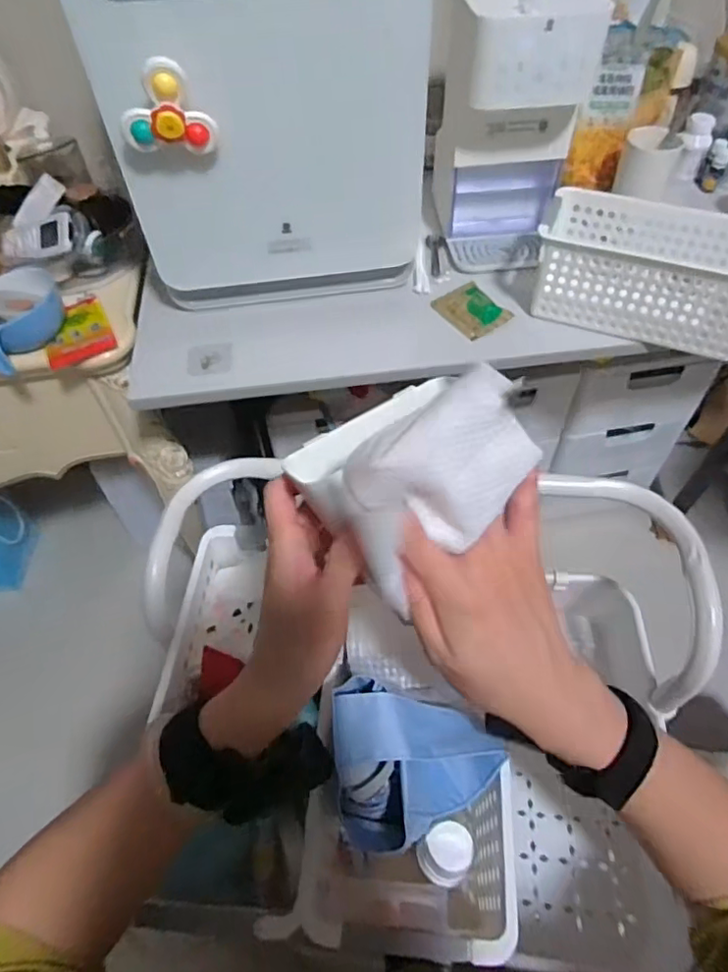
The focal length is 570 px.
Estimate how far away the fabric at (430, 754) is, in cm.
37.0
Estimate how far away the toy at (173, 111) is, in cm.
55.5
